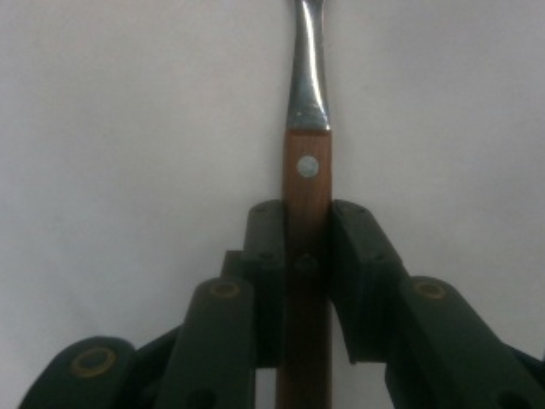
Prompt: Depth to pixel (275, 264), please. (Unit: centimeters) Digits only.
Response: 6.8

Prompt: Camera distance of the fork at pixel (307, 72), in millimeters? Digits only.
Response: 98

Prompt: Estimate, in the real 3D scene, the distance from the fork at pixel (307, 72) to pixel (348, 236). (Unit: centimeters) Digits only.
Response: 4.7

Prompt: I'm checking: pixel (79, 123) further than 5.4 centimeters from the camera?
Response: Yes.

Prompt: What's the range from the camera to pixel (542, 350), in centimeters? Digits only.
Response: 11.4

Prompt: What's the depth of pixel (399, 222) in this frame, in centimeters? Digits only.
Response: 11.4

